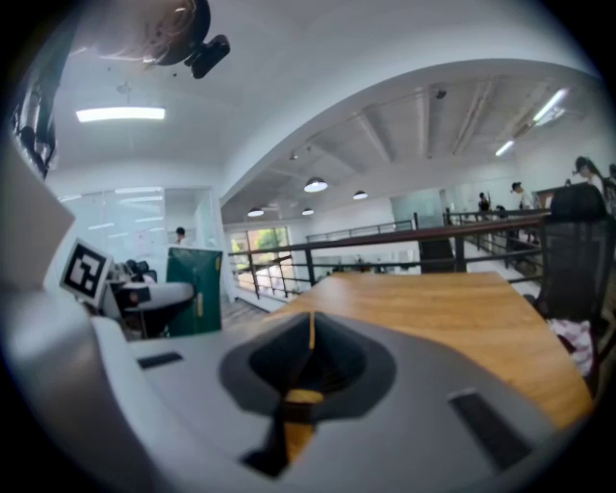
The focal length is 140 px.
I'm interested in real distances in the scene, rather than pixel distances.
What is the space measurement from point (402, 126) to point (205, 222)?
19.084ft

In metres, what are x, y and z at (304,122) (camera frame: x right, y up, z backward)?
(-0.068, 1.149, -1.158)

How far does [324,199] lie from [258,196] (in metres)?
3.34

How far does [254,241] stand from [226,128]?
4795mm

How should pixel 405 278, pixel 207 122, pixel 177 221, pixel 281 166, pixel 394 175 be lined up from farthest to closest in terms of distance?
pixel 394 175
pixel 281 166
pixel 177 221
pixel 207 122
pixel 405 278

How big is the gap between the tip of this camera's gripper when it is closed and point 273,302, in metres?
2.24

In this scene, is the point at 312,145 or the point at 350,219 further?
the point at 350,219

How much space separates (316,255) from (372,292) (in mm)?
7169

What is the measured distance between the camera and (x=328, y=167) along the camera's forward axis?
5263 millimetres

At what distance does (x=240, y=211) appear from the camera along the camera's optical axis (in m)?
5.64

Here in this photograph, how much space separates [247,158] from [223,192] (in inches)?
41.31

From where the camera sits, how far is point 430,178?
4670mm

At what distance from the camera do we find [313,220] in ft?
26.65

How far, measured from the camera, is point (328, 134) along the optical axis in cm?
339.8

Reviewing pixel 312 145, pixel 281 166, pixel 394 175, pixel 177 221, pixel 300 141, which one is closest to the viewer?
pixel 300 141

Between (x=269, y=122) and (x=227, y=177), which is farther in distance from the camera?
(x=227, y=177)

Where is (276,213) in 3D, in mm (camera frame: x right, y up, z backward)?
(-1503, 1249, -6054)

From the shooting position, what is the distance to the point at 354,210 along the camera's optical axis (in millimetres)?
6785

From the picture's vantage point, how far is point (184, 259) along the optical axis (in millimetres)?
163

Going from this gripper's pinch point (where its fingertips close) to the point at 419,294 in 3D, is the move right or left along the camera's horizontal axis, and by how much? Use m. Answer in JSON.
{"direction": "right", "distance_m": 0.468}

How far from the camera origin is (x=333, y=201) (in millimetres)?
7153

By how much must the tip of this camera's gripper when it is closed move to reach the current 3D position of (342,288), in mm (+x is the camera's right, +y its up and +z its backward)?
(176, -203, -667)

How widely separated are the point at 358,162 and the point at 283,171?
2965 millimetres

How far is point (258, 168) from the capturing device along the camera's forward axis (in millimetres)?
1866

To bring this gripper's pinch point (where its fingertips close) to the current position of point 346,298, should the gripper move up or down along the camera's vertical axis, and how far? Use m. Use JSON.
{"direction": "down", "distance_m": 0.211}

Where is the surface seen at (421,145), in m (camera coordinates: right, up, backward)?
(3.998, 3.530, -3.956)

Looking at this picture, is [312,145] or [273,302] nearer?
[273,302]
